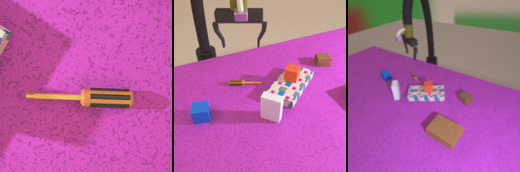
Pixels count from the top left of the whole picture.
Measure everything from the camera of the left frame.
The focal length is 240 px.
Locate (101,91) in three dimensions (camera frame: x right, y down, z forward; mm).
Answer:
(17, 6, 268)

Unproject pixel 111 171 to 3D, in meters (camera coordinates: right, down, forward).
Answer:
(0.032, 0.109, 0.306)

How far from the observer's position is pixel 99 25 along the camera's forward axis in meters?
0.270

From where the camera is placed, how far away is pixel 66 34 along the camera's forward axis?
0.885 feet

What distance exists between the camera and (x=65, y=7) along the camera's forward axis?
264 mm

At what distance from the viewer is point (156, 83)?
0.287 meters

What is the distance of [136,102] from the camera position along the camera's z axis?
0.290m

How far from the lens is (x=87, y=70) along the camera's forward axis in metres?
0.279

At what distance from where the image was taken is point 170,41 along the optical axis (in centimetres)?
27.8

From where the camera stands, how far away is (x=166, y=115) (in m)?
0.295

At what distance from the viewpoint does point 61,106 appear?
0.286 meters

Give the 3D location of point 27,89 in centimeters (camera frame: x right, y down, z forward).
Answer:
(-6.9, 0.4, 27.9)
